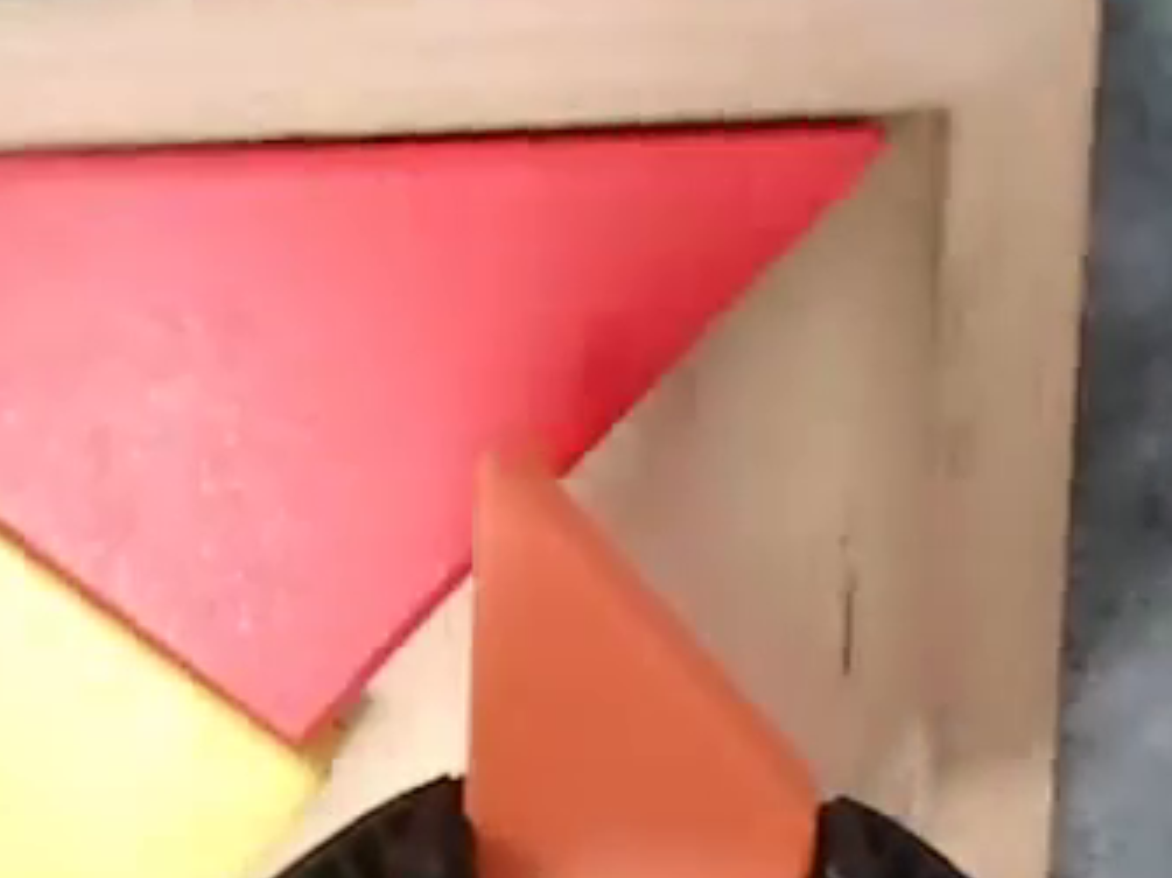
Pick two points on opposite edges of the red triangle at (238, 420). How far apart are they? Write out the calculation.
True size ~ 4.6 cm
Opposite edges: (228, 147), (249, 713)
Size in pixels = sqrt((249 - 228)**2 + (713 - 147)**2) = 566 px
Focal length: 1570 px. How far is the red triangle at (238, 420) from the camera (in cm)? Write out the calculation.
Depth = focal length * true size / size in pixels = 1570 * 4.6 / 566 = 12.8 cm
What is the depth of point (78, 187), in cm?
11.7
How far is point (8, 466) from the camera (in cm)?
12.6
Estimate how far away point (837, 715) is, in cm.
14.0
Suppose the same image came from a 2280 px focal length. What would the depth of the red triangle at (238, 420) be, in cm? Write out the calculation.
Depth = focal length * true size / size in pixels = 2280 * 4.6 / 566 = 18.5 cm
